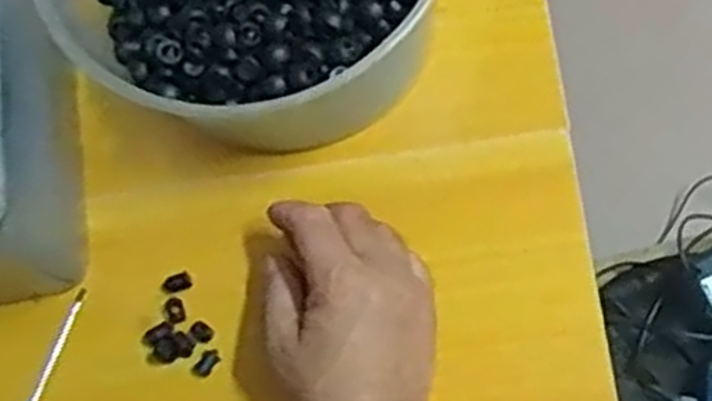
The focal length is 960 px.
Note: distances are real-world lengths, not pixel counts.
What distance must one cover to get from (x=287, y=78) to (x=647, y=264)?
42.1cm

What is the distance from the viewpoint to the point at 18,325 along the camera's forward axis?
23.26 inches

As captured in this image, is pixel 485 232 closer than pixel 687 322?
Yes

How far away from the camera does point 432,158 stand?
22.77 inches

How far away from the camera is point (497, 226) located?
55.3 cm

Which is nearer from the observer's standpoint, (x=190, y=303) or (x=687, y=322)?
(x=190, y=303)

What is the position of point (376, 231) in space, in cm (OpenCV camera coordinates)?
(1.2, 1.7, 52.8)

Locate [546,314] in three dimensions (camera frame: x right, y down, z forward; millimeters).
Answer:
(107, 64, 532)

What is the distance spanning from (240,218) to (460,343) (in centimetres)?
15.3

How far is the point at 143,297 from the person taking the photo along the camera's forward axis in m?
0.579

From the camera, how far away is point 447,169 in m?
0.572

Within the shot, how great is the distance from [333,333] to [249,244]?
0.388 feet

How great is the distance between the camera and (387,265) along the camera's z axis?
1.690ft

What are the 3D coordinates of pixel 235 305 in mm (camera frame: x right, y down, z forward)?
(-67, 61, 570)

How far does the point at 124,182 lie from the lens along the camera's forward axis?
24.35 inches

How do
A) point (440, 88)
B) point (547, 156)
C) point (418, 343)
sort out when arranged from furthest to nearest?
point (440, 88) > point (547, 156) > point (418, 343)

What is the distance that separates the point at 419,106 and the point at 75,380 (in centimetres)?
26.1

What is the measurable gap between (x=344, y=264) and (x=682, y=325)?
1.314 feet

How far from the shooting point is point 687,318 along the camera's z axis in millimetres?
779

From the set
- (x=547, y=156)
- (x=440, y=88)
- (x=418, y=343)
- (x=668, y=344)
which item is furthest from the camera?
(x=668, y=344)

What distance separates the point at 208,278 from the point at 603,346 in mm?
230

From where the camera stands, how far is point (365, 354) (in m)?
0.486
